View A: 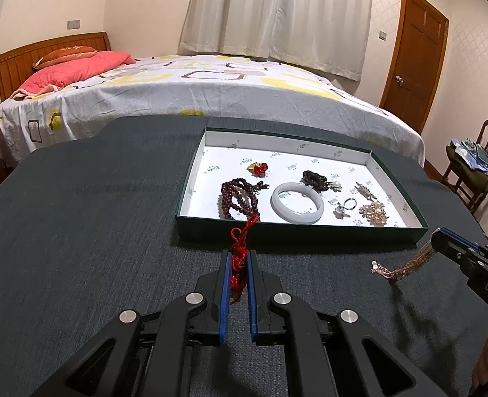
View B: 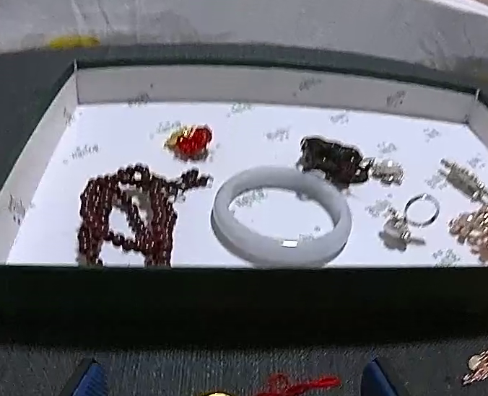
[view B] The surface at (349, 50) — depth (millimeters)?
536 mm
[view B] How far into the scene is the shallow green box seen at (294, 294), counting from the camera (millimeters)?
155 mm
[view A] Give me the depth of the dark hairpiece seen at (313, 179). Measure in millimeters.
295 mm
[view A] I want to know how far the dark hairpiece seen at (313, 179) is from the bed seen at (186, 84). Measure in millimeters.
454 mm
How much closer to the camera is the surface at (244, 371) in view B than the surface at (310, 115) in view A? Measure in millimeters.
399 mm
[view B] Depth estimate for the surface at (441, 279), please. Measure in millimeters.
157 mm
